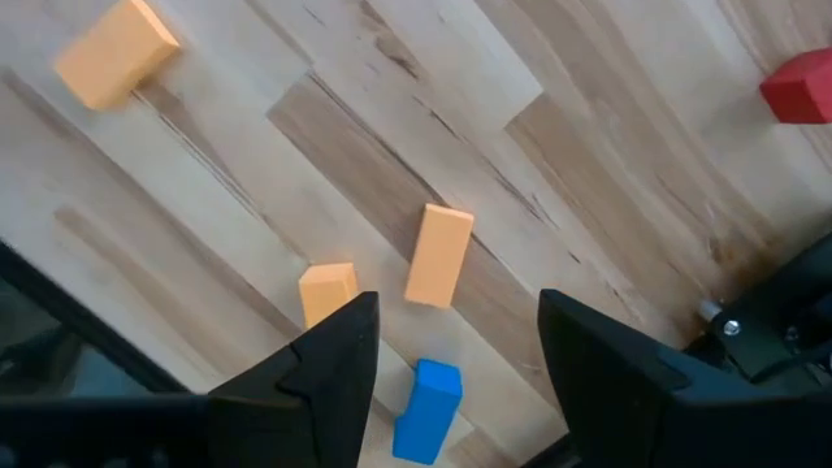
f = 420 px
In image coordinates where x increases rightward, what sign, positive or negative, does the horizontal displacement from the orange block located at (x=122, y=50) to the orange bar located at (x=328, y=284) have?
positive
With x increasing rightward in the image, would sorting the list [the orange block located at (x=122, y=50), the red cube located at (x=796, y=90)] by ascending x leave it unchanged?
yes
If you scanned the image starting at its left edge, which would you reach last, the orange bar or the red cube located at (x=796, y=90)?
the red cube
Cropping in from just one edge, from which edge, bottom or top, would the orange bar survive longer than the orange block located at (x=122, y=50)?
top
